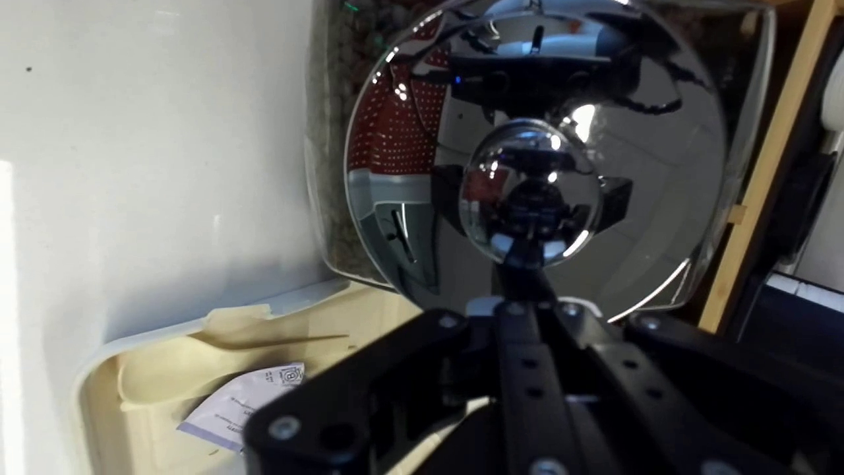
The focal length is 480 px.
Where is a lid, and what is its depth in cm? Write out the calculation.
Pixel: (537, 142)
Opposite edges: (347, 147), (724, 163)
Size in the image = √((724 - 347)² + (163 - 147)²) = 377 px
Real size ≈ 13.5 cm
Distance from the camera = focal length · real size / size in the image = 480 · 13.5 / 377 = 17.2 cm
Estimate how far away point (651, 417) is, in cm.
8.1
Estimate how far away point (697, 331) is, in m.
0.117
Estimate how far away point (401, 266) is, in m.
0.207
